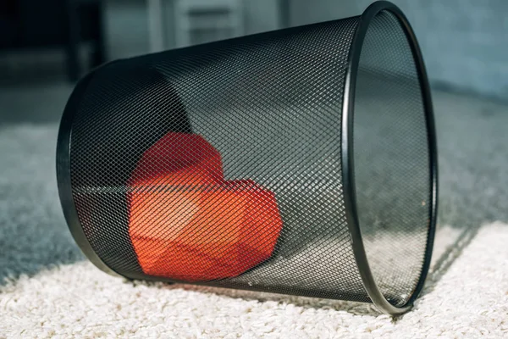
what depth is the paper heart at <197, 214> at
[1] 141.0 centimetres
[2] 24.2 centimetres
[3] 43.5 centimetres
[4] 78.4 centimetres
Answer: [4]
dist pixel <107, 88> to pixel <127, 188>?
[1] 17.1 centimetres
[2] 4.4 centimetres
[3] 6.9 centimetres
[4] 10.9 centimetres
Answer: [4]
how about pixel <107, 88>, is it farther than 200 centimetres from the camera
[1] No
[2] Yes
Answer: [1]
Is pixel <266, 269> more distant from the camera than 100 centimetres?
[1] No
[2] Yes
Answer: [1]
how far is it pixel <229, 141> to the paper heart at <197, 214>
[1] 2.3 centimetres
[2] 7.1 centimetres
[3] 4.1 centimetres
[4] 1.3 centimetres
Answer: [2]
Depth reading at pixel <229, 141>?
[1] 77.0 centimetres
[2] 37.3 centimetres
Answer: [1]
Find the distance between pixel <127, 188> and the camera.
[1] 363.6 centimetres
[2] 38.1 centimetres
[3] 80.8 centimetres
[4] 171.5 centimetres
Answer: [3]
